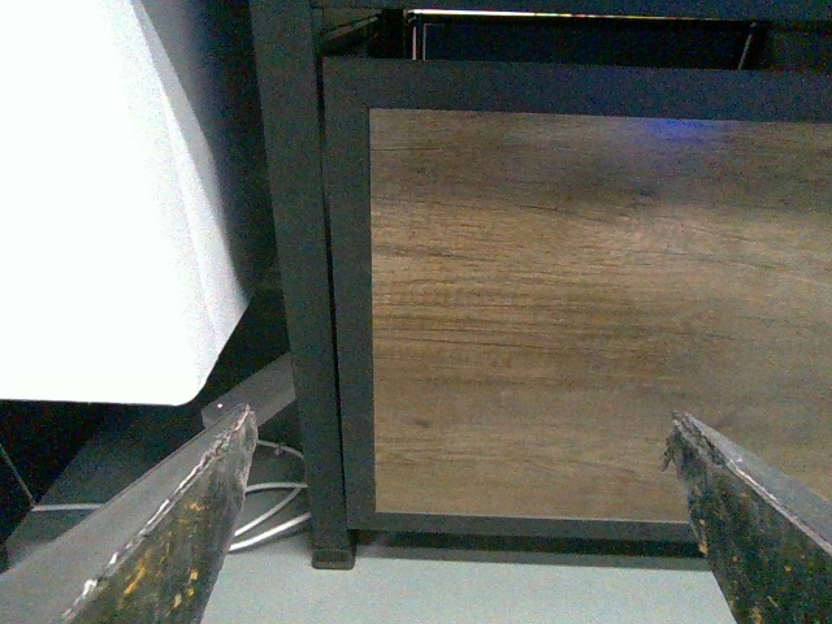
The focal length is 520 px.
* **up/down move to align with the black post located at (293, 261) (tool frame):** down 8 cm
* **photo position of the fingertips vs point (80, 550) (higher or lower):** higher
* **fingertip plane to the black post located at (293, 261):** 27 cm
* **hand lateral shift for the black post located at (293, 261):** left 10 cm
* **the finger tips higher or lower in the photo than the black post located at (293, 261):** lower
